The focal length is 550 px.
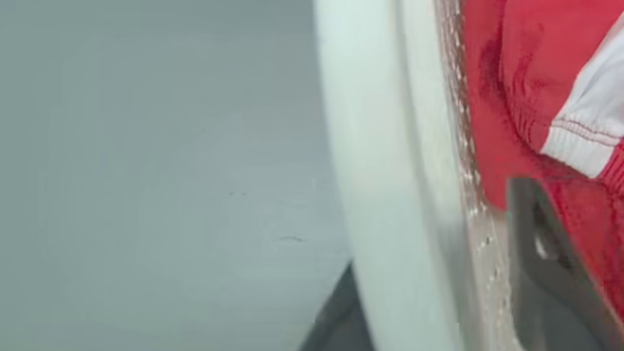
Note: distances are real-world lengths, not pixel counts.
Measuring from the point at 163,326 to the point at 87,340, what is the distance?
0.03 metres

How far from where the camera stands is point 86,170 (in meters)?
0.24

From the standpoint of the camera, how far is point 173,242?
238 mm

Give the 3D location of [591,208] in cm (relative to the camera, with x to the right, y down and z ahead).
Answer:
(8.8, 1.1, 16.1)

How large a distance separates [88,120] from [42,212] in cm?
4.0

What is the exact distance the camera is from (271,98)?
0.768 ft

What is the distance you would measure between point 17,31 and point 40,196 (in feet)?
0.22

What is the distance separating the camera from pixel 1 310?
0.25 meters

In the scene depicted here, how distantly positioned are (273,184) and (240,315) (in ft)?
0.18

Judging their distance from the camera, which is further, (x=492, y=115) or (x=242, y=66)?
(x=242, y=66)

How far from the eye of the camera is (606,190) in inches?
6.17

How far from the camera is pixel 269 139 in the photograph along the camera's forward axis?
0.23m

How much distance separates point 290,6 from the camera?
233mm

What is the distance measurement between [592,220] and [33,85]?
8.64 inches

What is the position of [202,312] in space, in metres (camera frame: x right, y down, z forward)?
(-0.042, 0.054, 0.236)

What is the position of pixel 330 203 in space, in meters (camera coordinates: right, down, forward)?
(0.008, 0.011, 0.228)

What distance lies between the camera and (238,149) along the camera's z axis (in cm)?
23.6

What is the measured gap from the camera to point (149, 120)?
24.1 cm

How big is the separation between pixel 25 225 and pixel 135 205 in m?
0.04
